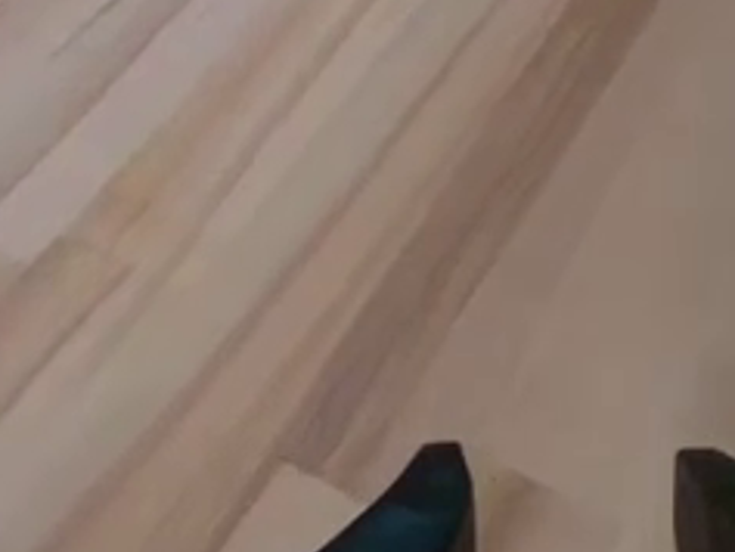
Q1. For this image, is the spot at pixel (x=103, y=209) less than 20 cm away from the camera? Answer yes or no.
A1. no

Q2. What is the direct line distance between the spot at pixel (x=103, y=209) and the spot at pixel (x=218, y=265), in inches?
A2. 1.7 in

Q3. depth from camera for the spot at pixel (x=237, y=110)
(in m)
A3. 0.340 m

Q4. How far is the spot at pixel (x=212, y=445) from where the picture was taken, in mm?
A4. 274 mm

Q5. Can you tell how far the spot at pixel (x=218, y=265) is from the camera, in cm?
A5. 30.6 cm

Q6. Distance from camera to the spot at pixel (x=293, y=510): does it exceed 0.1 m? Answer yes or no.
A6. yes

